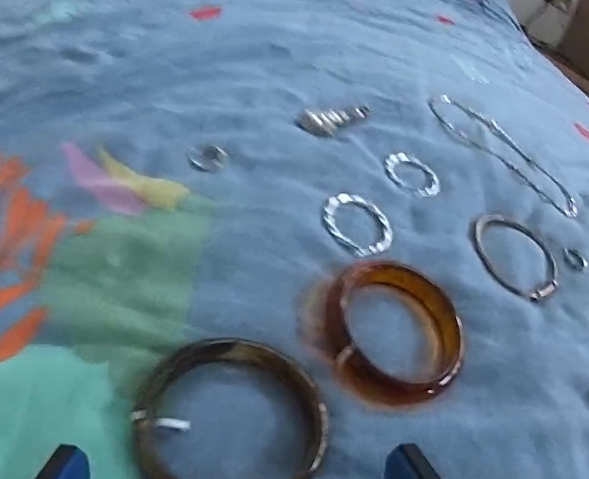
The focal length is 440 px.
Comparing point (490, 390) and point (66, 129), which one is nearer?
point (490, 390)

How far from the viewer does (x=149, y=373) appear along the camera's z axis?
0.16 meters

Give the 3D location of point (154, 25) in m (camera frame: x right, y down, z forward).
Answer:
(-0.136, -0.231, 0.405)

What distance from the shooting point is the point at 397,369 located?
0.19 metres

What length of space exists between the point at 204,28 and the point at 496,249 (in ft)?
1.13

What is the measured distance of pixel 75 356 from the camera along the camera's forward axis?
163 millimetres

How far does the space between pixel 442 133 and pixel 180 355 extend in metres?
0.28

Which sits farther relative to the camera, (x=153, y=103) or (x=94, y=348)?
(x=153, y=103)

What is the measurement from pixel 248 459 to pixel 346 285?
0.10 meters

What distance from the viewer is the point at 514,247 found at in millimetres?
273

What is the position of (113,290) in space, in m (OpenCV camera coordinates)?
(-0.082, 0.022, 0.187)

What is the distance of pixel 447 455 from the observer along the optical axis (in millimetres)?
165

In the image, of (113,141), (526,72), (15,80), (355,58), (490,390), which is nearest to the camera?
(490,390)

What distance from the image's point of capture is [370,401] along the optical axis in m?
0.18

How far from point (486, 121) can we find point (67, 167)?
37.2 centimetres

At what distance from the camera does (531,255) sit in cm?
27.2

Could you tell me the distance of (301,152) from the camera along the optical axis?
284 mm
